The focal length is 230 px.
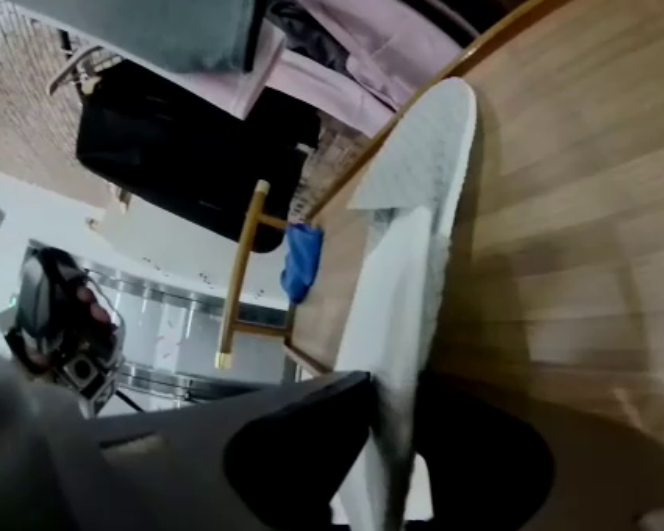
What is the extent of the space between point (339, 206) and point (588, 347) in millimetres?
353

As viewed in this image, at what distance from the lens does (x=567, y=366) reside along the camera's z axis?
0.06 meters

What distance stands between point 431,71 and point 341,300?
305mm

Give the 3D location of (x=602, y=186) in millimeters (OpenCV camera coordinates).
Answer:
(105, -32, 52)

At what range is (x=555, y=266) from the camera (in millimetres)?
70

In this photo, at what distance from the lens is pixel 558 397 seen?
5.7 centimetres

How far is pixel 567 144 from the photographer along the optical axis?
6.7 centimetres

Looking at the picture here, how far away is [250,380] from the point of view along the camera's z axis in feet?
8.16

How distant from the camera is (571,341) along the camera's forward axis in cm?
5.8

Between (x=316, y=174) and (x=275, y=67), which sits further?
(x=316, y=174)

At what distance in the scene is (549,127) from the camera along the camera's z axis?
76mm

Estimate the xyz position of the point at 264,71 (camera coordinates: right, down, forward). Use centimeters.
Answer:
(-9.3, -23.0, 24.1)

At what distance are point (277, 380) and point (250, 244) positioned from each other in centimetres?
245.7

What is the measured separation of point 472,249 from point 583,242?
0.194ft

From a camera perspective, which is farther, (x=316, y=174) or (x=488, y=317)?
(x=316, y=174)

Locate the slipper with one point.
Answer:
[416,249]

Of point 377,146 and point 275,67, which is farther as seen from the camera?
point 275,67

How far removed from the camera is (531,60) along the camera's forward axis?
85 millimetres
